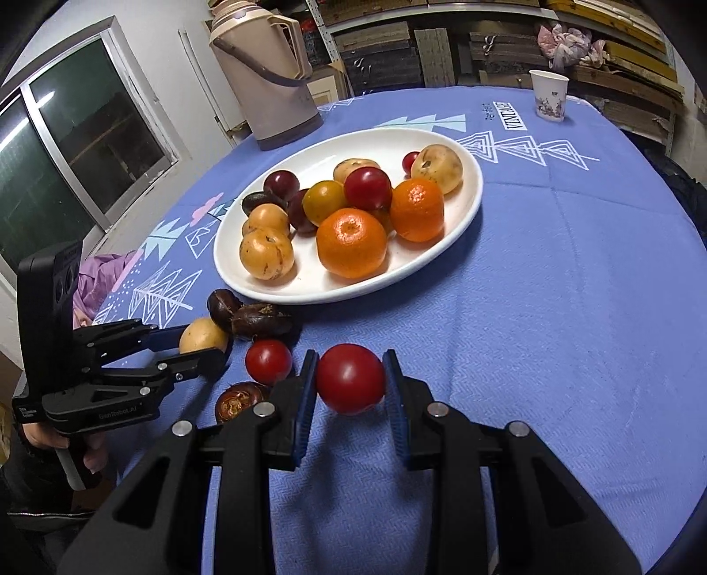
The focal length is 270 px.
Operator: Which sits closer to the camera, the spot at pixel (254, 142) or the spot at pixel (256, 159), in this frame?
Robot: the spot at pixel (256, 159)
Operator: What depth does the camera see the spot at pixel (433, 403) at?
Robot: 80mm
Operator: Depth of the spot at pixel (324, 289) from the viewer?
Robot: 197mm
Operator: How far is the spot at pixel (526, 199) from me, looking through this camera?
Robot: 200mm
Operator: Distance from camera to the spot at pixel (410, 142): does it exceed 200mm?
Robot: yes
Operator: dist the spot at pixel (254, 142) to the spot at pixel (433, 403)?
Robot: 726mm
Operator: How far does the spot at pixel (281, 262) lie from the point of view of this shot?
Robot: 197mm
